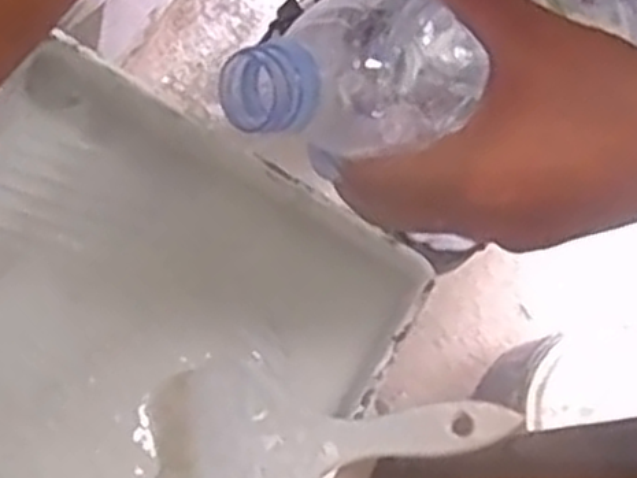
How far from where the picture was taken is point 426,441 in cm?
54.7

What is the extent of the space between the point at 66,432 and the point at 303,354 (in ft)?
0.47

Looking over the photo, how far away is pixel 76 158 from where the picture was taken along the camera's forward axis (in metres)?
0.61

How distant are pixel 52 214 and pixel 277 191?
0.14 metres

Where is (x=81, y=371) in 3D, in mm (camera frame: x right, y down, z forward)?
(-137, 76, 583)

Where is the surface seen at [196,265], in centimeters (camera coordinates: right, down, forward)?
(-7.4, 1.5, 61.2)

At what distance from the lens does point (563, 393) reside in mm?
966

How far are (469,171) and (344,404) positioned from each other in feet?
0.83

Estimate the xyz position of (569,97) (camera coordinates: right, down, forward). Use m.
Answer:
(0.088, -0.050, 0.374)

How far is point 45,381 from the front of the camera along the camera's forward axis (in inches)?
22.73

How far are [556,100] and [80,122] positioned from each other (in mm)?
326

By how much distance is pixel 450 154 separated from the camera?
384 mm

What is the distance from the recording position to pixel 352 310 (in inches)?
24.16

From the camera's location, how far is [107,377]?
585mm

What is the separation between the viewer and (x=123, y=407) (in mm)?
583

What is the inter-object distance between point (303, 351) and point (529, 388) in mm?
408

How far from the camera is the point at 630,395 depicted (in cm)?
97.4
